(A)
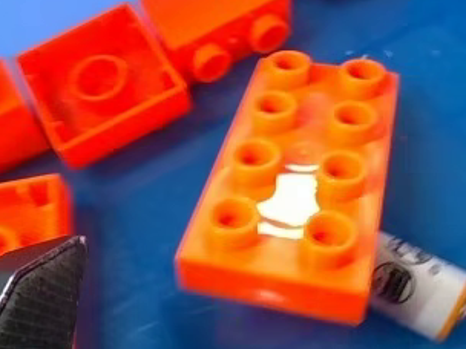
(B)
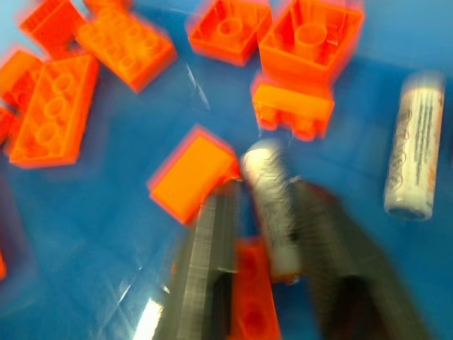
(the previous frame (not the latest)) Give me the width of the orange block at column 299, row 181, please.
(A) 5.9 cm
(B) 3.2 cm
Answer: B
